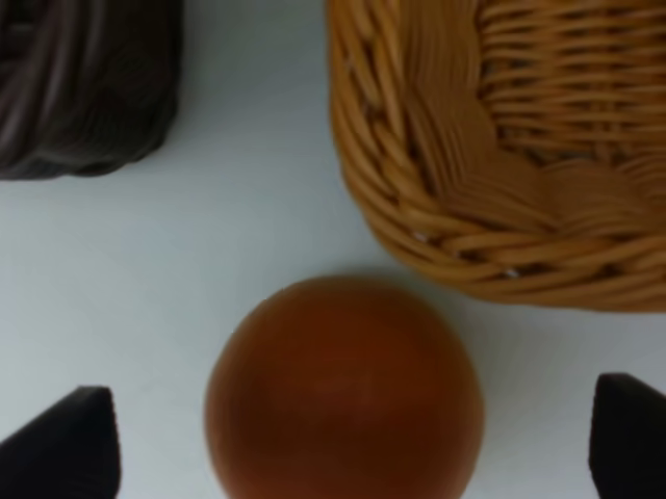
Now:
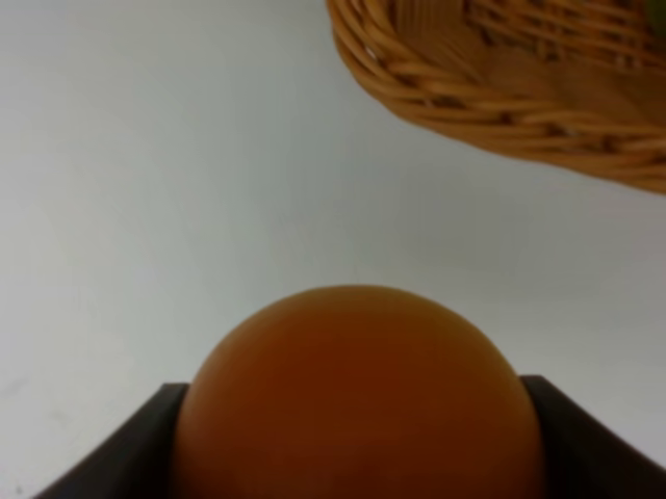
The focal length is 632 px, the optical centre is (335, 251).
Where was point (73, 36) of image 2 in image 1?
[112, 278]
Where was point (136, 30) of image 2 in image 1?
[174, 255]
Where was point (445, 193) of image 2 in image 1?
[547, 339]
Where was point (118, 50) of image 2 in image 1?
[159, 280]
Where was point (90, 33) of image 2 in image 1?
[128, 271]
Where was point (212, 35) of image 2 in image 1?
[251, 239]
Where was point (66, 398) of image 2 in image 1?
out of view
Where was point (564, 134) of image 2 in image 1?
out of view
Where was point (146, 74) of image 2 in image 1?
[192, 296]
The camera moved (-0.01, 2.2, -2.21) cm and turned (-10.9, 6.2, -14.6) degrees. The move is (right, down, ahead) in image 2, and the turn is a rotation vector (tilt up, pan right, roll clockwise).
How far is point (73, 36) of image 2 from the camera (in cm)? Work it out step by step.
Match in image 1: (112, 278)
Lens distortion: small
Without the rotation = (112, 278) rotated by (10.9, -6.2, 14.6) degrees = (43, 86)
Disparity in y = 86 - 36 = 50 px
Pixels from centre = 86 - 251 = -165 px
Depth = (focal length · move down - pixels from centre · move ahead) / disparity = (632 · 2.2 - (-165) · (-2.21)) / 50 = (1390.4 - 364.65) / 50 = 1025.75 / 50 = 20.5 cm
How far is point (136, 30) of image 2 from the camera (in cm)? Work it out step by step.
Match in image 1: (174, 255)
Lens distortion: small
Without the rotation = (174, 255) rotated by (10.9, -6.2, 14.6) degrees = (115, 80)
Disparity in y = 80 - 30 = 50 px
Pixels from centre = 80 - 251 = -171 px
Depth = (focal length · move down - pixels from centre · move ahead) / disparity = (632 · 2.2 - (-171) · (-2.21)) / 50 = (1390.4 - 377.91) / 50 = 1012.49 / 50 = 20.2 cm
